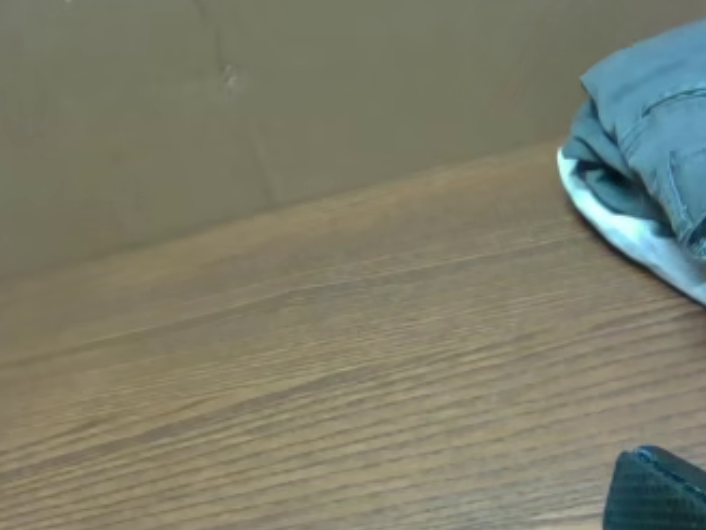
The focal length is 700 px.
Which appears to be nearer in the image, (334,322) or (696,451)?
(696,451)

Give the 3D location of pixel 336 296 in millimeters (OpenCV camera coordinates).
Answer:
(-12, 21, 490)

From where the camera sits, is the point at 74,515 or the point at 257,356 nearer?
the point at 74,515

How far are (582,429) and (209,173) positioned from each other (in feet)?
1.318

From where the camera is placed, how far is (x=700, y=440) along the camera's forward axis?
31.7 cm

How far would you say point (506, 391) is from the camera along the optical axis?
370 mm

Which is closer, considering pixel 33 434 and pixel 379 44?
pixel 33 434

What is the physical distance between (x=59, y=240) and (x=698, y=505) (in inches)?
25.97

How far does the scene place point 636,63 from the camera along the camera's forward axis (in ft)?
1.480

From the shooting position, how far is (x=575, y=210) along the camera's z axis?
1.664 ft

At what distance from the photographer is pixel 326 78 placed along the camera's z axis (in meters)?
0.579

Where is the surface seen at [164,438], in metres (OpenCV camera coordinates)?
(-0.111, 0.101, 0.406)

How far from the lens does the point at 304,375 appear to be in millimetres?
423

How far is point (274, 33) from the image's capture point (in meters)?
0.557

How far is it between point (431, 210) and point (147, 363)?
0.249 metres

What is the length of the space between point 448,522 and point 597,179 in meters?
0.248

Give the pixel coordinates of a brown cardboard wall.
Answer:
(138,35)

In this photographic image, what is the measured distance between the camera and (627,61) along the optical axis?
18.02 inches
